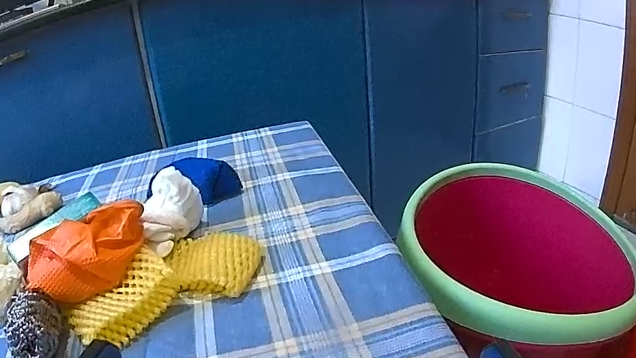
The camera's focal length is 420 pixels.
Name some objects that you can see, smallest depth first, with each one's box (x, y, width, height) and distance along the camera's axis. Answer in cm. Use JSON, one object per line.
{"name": "orange plastic bag", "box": [27, 200, 117, 105], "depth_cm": 25.5}
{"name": "yellow foam fruit net", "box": [66, 232, 196, 116], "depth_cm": 28.8}
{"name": "white crumpled plastic bag", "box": [141, 167, 63, 90], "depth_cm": 32.5}
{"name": "blue cloth", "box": [171, 157, 72, 49], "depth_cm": 39.4}
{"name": "white crumpled plastic bag", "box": [1, 185, 39, 32], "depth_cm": 42.5}

